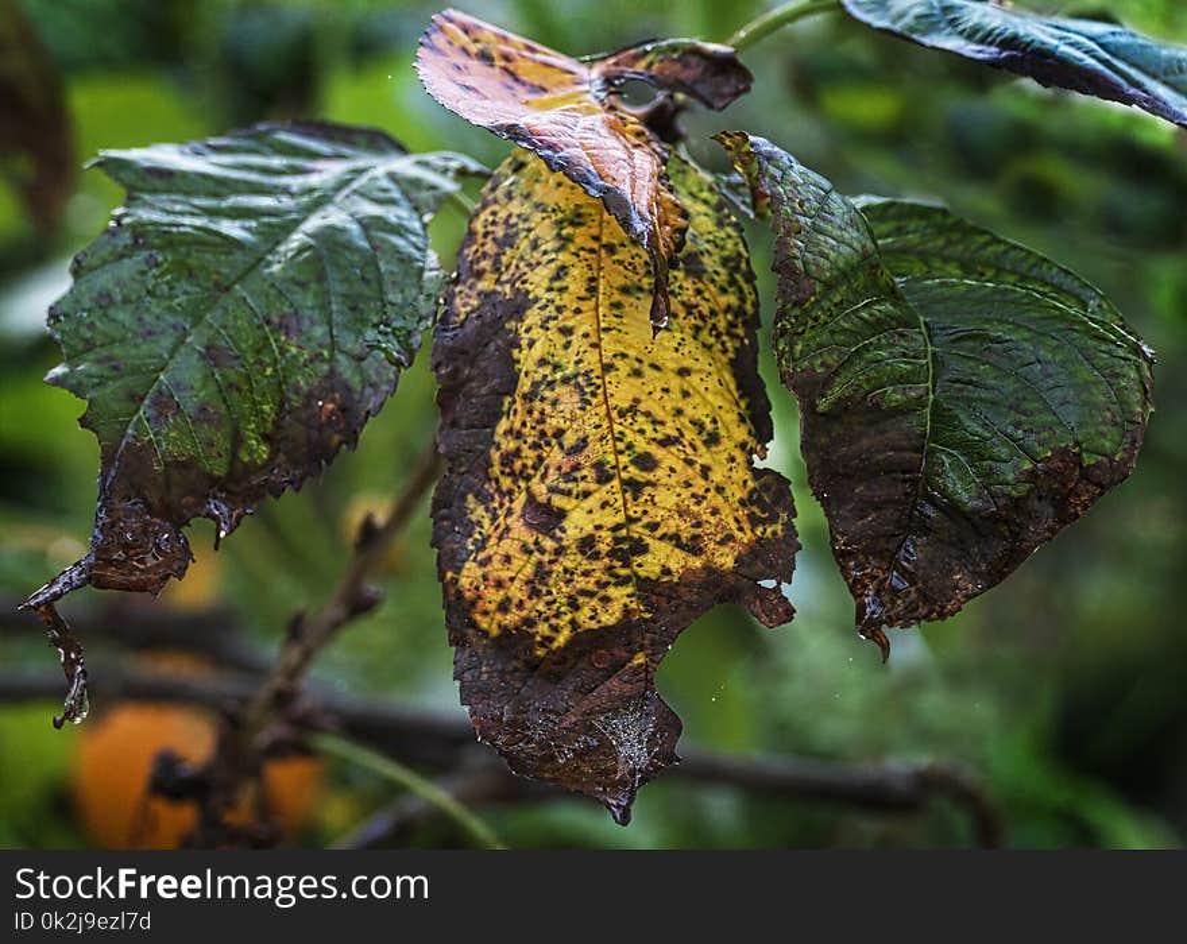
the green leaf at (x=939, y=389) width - 4.2 centimetres
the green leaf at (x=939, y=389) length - 6.2 centimetres
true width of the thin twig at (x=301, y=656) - 0.6 centimetres
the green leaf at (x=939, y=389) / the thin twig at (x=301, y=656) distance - 13.3 centimetres
